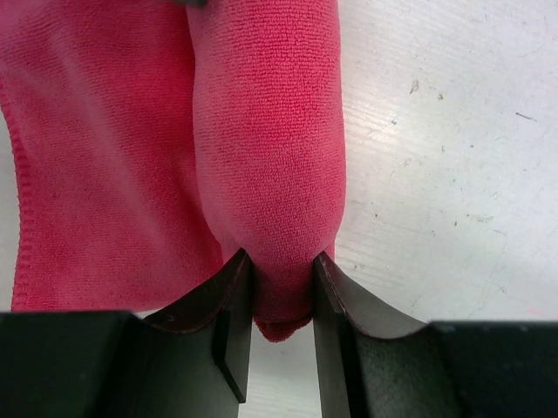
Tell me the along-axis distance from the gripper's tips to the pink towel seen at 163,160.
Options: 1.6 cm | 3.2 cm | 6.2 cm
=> 3.2 cm
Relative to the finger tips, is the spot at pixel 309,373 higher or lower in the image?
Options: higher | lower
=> lower
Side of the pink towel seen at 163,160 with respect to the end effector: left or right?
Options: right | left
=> left
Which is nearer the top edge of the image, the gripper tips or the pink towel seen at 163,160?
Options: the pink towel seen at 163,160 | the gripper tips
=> the pink towel seen at 163,160
